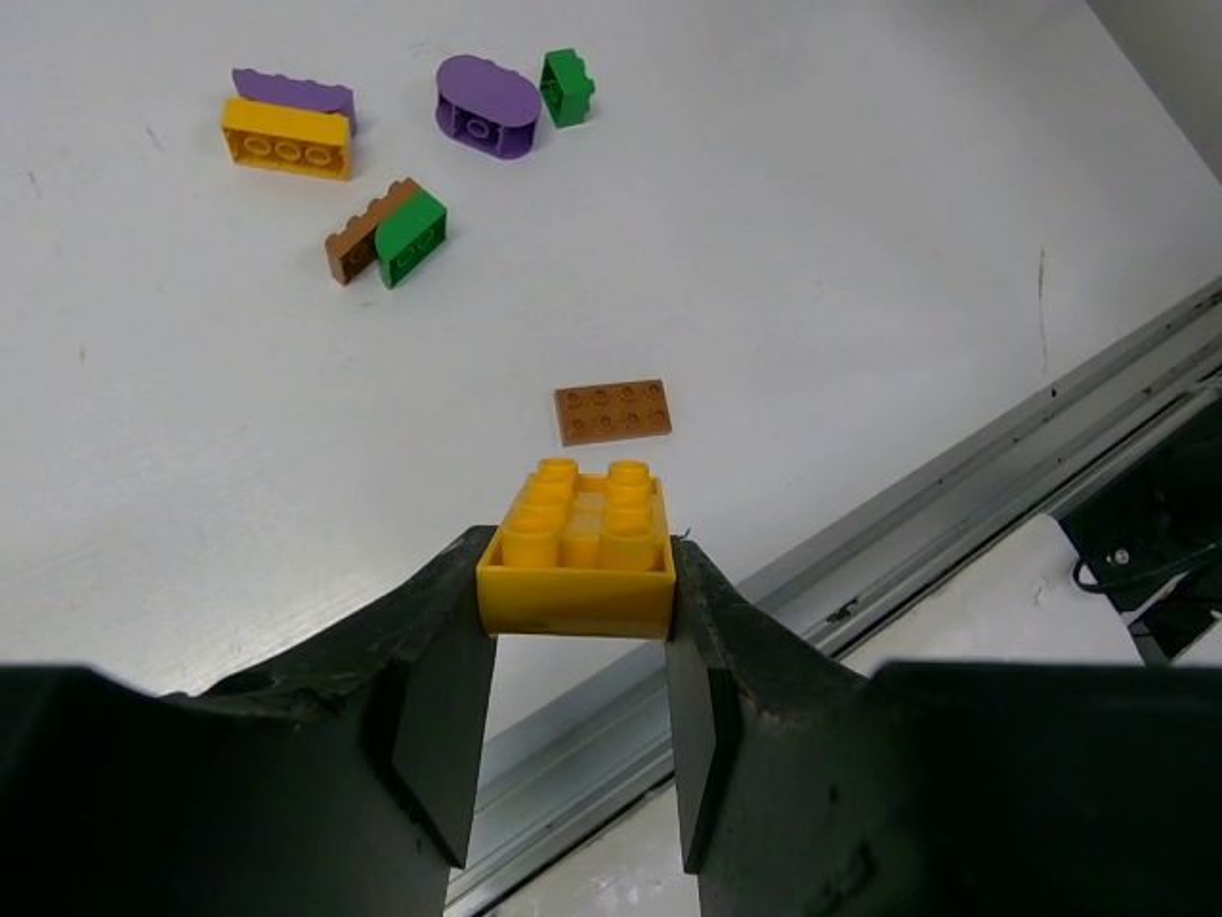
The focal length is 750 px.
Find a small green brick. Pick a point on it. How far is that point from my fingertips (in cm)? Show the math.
Where the fingertips would meet: at (580, 549), depth ≈ 14.9 cm
Small green brick: at (409, 234), depth ≈ 40.1 cm
Ahead = object depth - fingertip depth = 40.1 - 14.9 = 25.2 cm
Right of the fingertips ≈ -10.2 cm
Down from the fingertips ≈ -14.1 cm
Total distance = √(ahead² + right² + down²) = √(25.2² + (-10.2)² + (-14.1)²) = 30.6 cm
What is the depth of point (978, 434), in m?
0.498
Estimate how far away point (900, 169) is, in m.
0.538
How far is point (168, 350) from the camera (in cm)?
38.7
